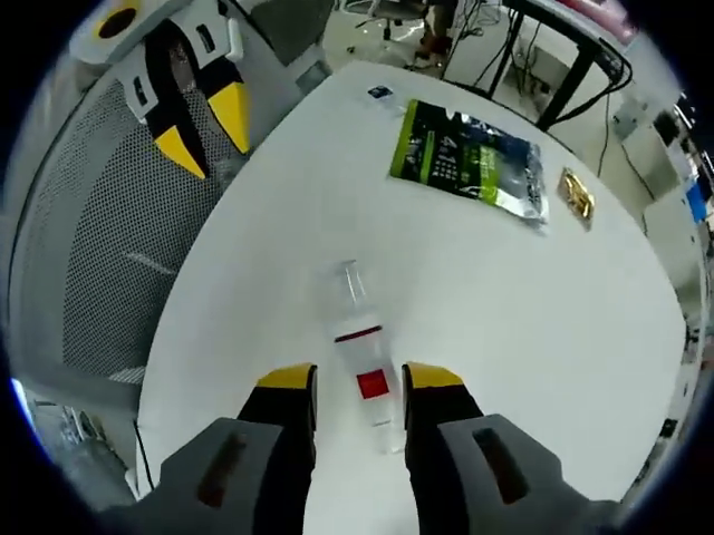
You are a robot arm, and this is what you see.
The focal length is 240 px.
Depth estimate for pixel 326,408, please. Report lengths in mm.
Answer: The camera is separated from pixel 326,408 by 143 millimeters.
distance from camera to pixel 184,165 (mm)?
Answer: The distance from the camera to pixel 184,165 comes out to 137 millimeters.
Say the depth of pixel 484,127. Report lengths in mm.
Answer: The range from the camera to pixel 484,127 is 193 millimeters.
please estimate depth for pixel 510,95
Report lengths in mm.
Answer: In camera coordinates, pixel 510,95 has a depth of 1170 millimeters.
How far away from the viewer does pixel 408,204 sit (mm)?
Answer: Measured from the camera, pixel 408,204 is 179 millimeters away.
